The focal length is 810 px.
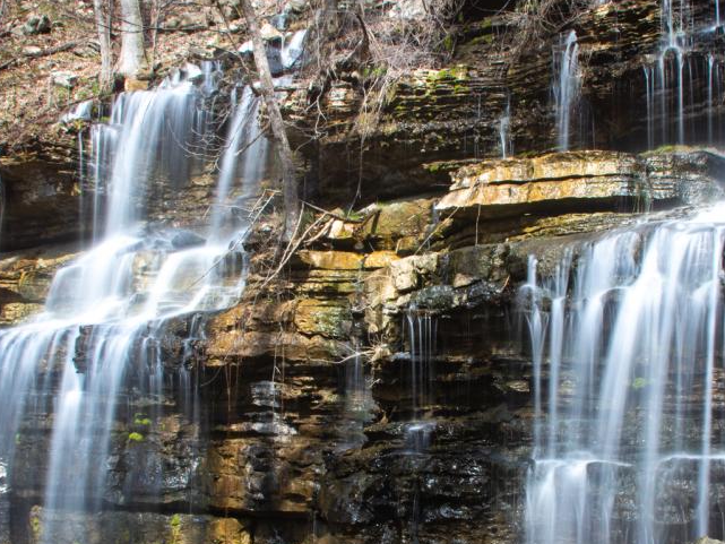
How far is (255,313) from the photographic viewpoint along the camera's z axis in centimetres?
1018

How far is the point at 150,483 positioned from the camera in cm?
1020

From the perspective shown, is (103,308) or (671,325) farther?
(103,308)

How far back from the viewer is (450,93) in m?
12.9

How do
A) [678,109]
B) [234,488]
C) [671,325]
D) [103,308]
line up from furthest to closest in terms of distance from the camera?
[103,308] → [678,109] → [234,488] → [671,325]

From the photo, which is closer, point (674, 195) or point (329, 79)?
point (674, 195)

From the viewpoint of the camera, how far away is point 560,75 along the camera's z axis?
12.7 meters

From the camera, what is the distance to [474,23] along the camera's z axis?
14368 mm

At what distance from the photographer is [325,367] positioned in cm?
980

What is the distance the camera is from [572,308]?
8.57 meters

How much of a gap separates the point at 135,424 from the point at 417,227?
478 centimetres

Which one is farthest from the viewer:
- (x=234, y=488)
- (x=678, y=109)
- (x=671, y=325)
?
(x=678, y=109)

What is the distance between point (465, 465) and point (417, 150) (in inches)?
254

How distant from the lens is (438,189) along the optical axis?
1311 cm

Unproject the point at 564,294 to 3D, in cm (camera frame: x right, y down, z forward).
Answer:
(220, 25, 863)

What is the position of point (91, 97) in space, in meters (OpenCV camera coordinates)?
(-5.77, -3.69, 18.23)

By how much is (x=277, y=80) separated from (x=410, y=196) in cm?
384

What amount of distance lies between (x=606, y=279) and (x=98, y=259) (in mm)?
10603

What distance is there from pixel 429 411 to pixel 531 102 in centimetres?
601

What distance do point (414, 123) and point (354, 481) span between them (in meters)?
6.56

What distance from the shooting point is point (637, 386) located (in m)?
7.96

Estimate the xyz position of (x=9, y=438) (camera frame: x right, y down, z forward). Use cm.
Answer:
(-526, 251, 1240)

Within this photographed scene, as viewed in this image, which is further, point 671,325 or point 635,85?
point 635,85
